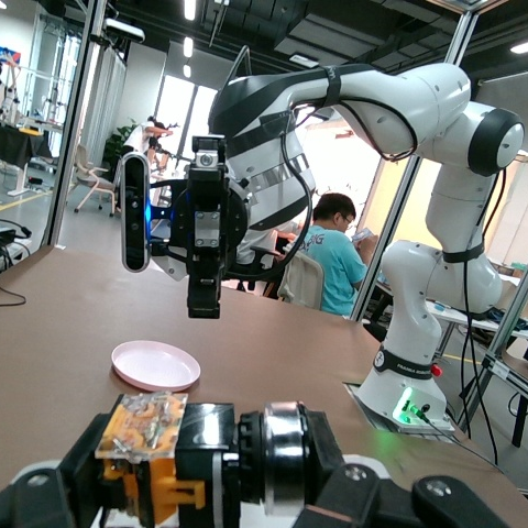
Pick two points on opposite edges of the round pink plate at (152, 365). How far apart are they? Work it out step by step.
Real span ≈ 17.7 cm
Edges: (113, 364), (199, 367)
Apparent span = √((199 - 113)² + (367 - 364)²) = 86 px
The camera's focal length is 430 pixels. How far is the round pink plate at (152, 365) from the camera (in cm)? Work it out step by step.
Depth = focal length · real span / apparent span = 430 · 17.7 / 86 = 88.5 cm
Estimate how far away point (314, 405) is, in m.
0.934
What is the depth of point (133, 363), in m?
0.858
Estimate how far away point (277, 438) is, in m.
0.129
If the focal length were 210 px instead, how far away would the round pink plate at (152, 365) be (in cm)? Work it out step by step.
Depth = focal length · real span / apparent span = 210 · 17.7 / 86 = 43.2 cm
